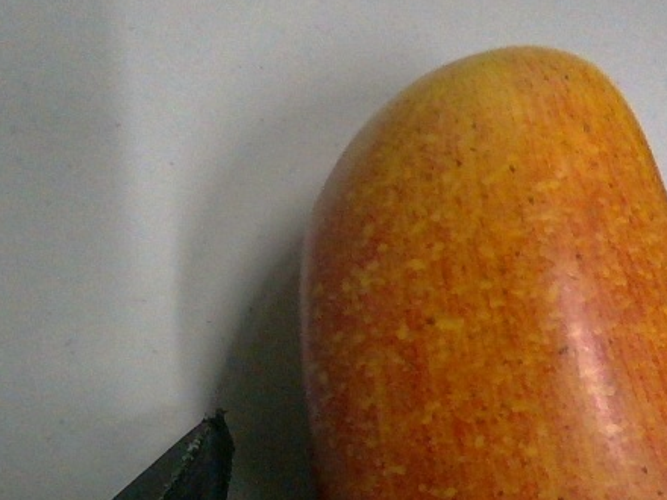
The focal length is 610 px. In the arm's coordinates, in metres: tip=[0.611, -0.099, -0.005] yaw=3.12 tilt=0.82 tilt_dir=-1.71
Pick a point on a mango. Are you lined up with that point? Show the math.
Mango: pixel (561, 384)
Going straight down, the gripper lands at: (476, 442)
Error right in the image ≈ 0.001 m
Error up in the image ≈ 0.003 m
Image right, in the arm's axes = (cos(yaw), sin(yaw)) = (cos(3.12), sin(3.12)) = (-1.000, 0.022)
Image up, in the arm's axes = (-sin(yaw), cos(yaw)) = (-0.022, -1.000)
Move = error right · image right + error up · image up = 0.001 · (-1.000, 0.022) + 0.003 · (-0.022, -1.000) = (-0.001, -0.003) m
Goal = tip + move = (0.611, -0.099) + (-0.001, -0.003) = (0.610, -0.102) m
Distance to move = √((-0.001)² + (-0.003)²) = 0.003 m
Lined up (within 0.02 m)? 0.003 < 0.02, so yes
